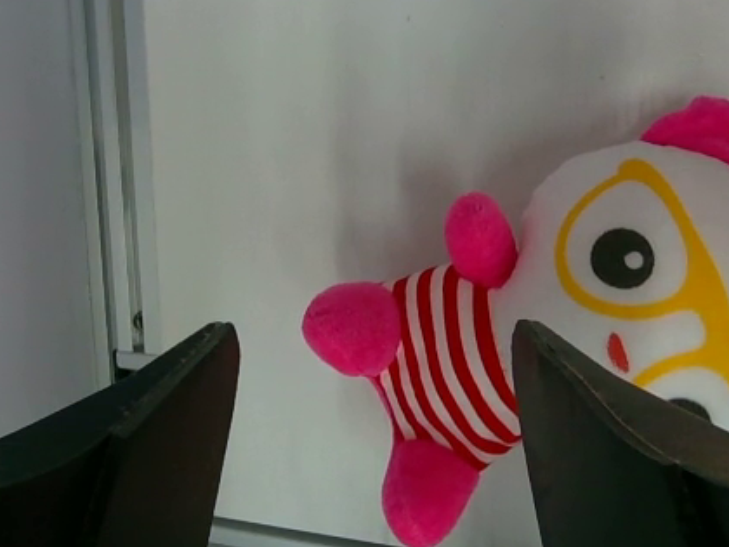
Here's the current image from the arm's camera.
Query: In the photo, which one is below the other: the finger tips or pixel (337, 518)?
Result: Pixel (337, 518).
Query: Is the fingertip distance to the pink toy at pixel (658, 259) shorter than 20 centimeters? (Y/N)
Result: Y.
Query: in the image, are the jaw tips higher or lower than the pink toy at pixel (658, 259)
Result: Lower.
